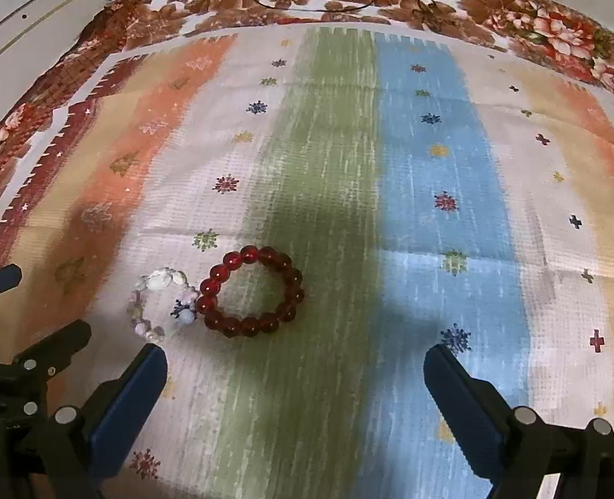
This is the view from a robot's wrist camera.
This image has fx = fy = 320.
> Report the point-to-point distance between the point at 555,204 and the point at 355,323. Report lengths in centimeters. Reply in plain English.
The distance of the point at 555,204 from the point at 355,323 is about 23.3 centimeters.
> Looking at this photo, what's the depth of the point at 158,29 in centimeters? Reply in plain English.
Looking through the camera, the point at 158,29 is about 52.4 centimeters away.
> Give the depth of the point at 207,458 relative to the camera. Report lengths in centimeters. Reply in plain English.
The distance from the camera to the point at 207,458 is 16.3 centimeters.
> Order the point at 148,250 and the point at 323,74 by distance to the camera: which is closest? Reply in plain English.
Of the point at 148,250 and the point at 323,74, the shallower in depth is the point at 148,250.
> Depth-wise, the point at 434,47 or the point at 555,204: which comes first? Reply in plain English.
Between the point at 434,47 and the point at 555,204, the one closer to the camera is the point at 555,204.
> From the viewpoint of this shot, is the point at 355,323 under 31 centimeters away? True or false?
True.
